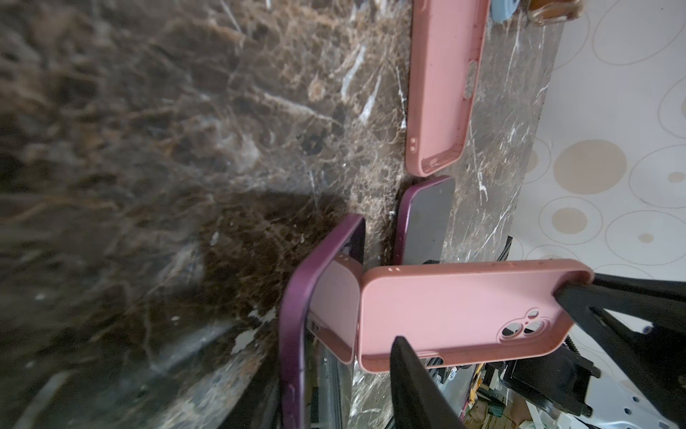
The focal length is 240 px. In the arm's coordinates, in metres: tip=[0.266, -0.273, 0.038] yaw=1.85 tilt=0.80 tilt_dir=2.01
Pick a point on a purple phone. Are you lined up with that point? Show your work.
Purple phone: pixel (291, 358)
Going straight down, the gripper lands at: (293, 313)
Error right in the picture ~ -0.022 m
Error up in the picture ~ 0.017 m (measured in the arm's xy plane; from this camera angle, the point appears below the landing spot)
Picture right, in the arm's axes = (cos(yaw), sin(yaw)) = (cos(1.85), sin(1.85)) = (-0.276, 0.961)
Picture up, in the arm's axes = (-sin(yaw), cos(yaw)) = (-0.961, -0.276)
Move = error right * picture right + error up * picture up = -0.022 * (-0.276, 0.961) + 0.017 * (-0.961, -0.276) = (-0.010, -0.026) m
New position = tip + move = (0.266, -0.273) + (-0.010, -0.026) = (0.256, -0.299) m
Length of the move = sqrt((-0.010)**2 + (-0.026)**2) = 0.028 m
Lined up (within 0.02 m)? 0.028 >= 0.02, so no
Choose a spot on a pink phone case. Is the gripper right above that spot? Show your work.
Pink phone case: pixel (448, 23)
Going straight down, the gripper lands at: (293, 313)
Error right in the picture ~ 0.117 m
Error up in the picture ~ 0.131 m
Picture right, in the arm's axes = (cos(yaw), sin(yaw)) = (cos(1.85), sin(1.85)) = (-0.276, 0.961)
Picture up, in the arm's axes = (-sin(yaw), cos(yaw)) = (-0.961, -0.276)
Move = error right * picture right + error up * picture up = 0.117 * (-0.276, 0.961) + 0.131 * (-0.961, -0.276) = (-0.158, 0.076) m
New position = tip + move = (0.266, -0.273) + (-0.158, 0.076) = (0.108, -0.197) m
Length of the move = sqrt((-0.158)**2 + 0.076**2) = 0.175 m
Lined up (within 0.02 m)? 0.175 >= 0.02, so no
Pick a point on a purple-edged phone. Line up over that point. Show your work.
Purple-edged phone: pixel (427, 198)
Going straight down, the gripper lands at: (293, 313)
Error right in the picture ~ 0.103 m
Error up in the picture ~ 0.034 m
Picture right, in the arm's axes = (cos(yaw), sin(yaw)) = (cos(1.85), sin(1.85)) = (-0.276, 0.961)
Picture up, in the arm's axes = (-sin(yaw), cos(yaw)) = (-0.961, -0.276)
Move = error right * picture right + error up * picture up = 0.103 * (-0.276, 0.961) + 0.034 * (-0.961, -0.276) = (-0.061, 0.090) m
New position = tip + move = (0.266, -0.273) + (-0.061, 0.090) = (0.205, -0.183) m
Length of the move = sqrt((-0.061)**2 + 0.090**2) = 0.109 m
Lined up before the move (within 0.02 m)? 0.109 >= 0.02, so no
